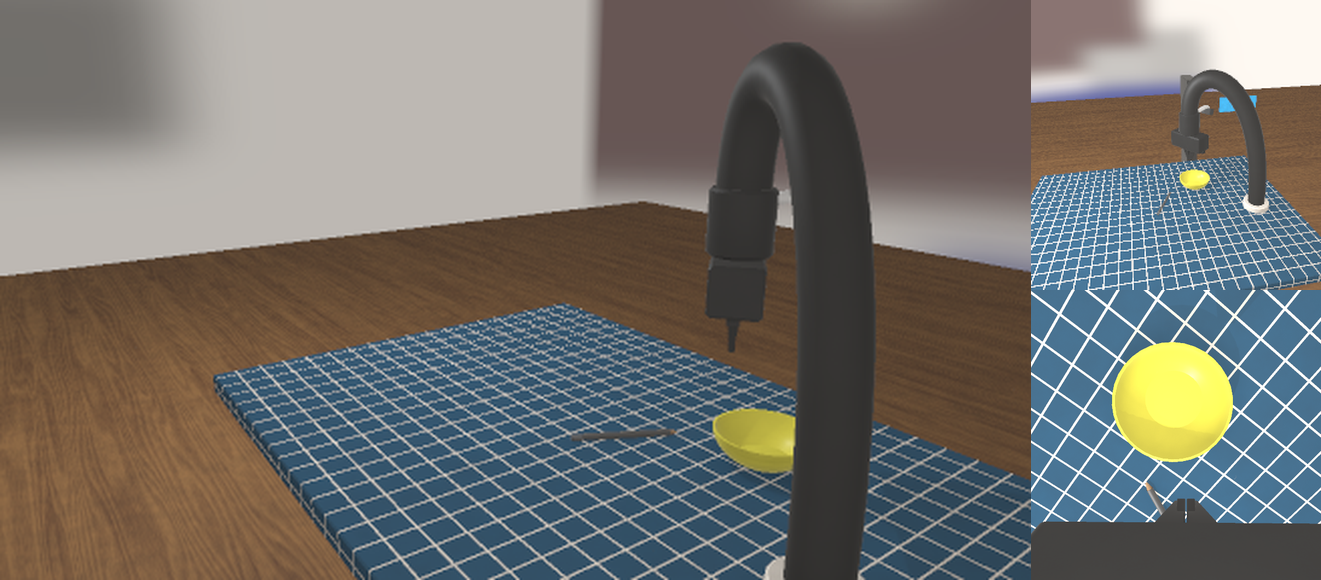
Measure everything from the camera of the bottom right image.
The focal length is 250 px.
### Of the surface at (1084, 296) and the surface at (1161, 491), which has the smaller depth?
surface at (1084, 296)

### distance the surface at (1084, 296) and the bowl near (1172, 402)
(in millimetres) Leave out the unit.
142

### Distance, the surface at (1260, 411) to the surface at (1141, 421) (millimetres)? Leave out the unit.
140

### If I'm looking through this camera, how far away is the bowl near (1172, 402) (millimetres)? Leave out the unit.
293

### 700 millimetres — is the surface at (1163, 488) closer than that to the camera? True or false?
True

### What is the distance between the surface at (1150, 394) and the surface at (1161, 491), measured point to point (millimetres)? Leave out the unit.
129

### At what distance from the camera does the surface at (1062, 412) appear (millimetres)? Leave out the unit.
306

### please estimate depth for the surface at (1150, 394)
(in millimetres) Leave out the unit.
291

